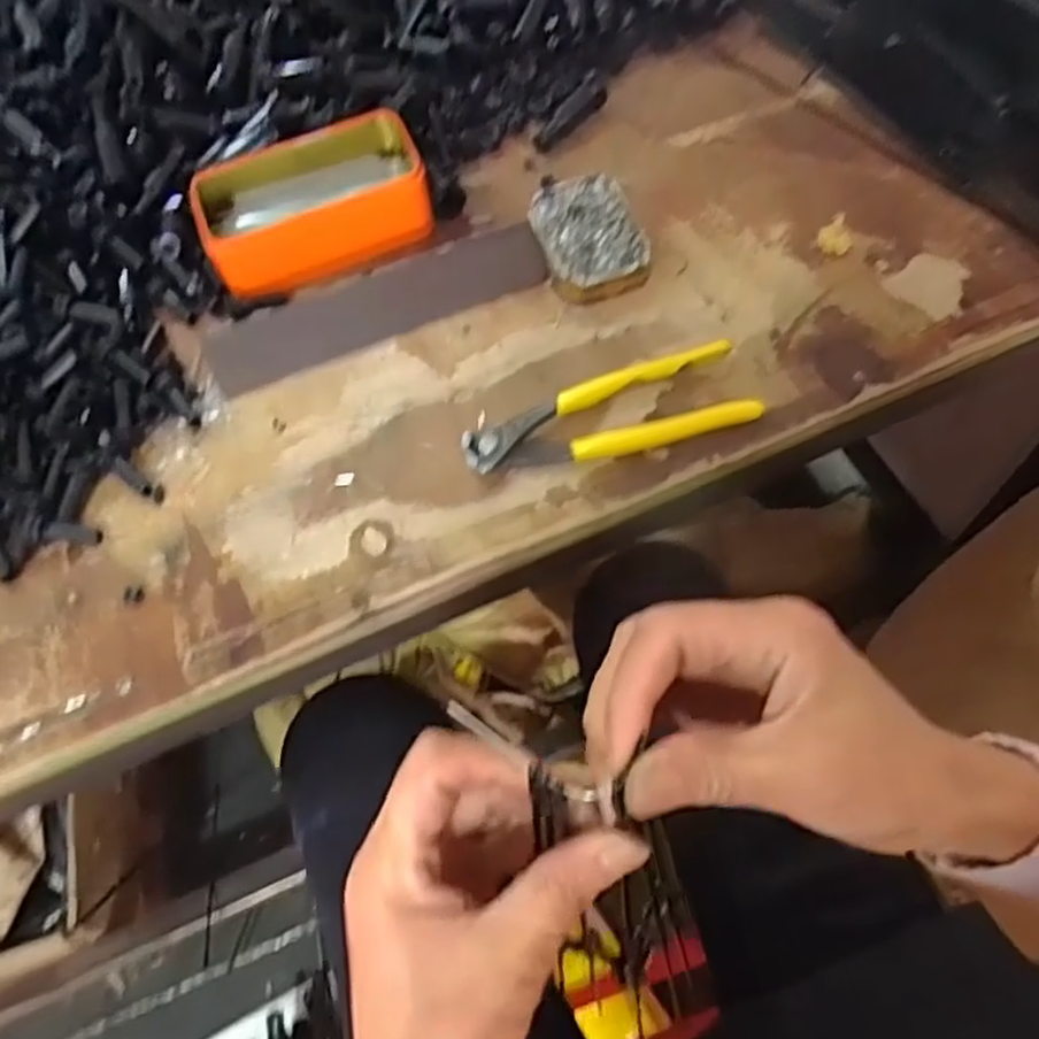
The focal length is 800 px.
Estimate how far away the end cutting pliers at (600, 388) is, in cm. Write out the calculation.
Edge pixels: (468, 465), (721, 339)
Actual span across the line of sight ≈ 16.2 cm
Span in the image = sqrt((721 - 468)^2 + (465 - 339)^2) = 283 px
Distance = focal length * actual span / span in the image = 800 * 16.2 / 283 = 45.8 cm
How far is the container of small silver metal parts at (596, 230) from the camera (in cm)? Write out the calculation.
Edge pixels: (546, 177), (595, 302)
Actual span across the line of sight ≈ 8.5 cm
Span in the image = sqrt((595 - 546)^2 + (302 - 177)^2) = 134 px
Distance = focal length * actual span / span in the image = 800 * 8.5 / 134 = 50.7 cm
